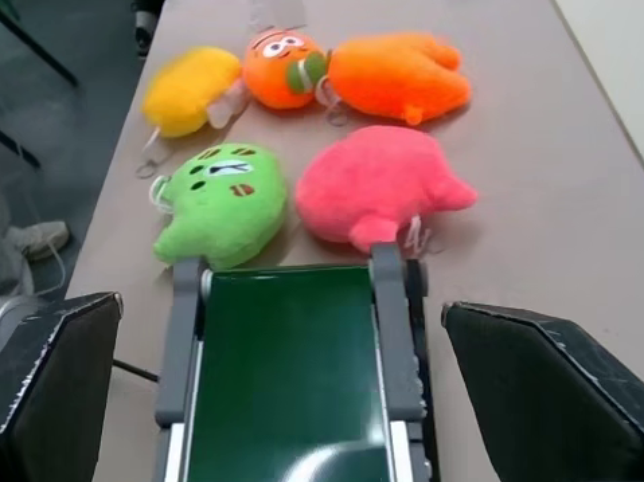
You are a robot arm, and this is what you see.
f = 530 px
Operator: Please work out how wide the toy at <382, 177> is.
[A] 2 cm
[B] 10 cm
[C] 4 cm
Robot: [B]
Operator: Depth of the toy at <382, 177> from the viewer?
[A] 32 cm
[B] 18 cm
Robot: [A]
